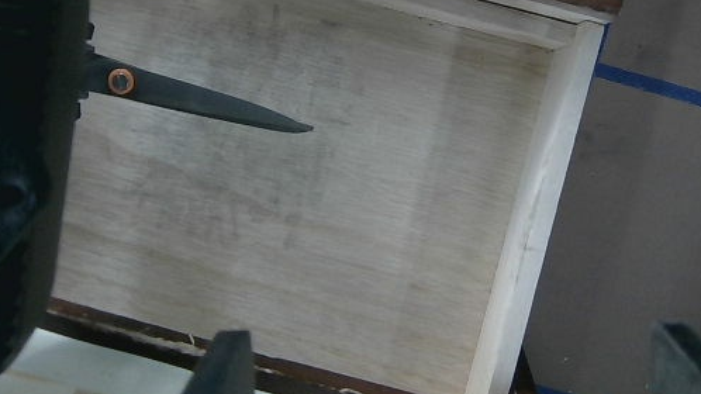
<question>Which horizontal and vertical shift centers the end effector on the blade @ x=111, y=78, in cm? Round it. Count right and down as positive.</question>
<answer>-11, -6</answer>
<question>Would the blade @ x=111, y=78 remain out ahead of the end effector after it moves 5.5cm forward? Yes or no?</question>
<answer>Yes</answer>
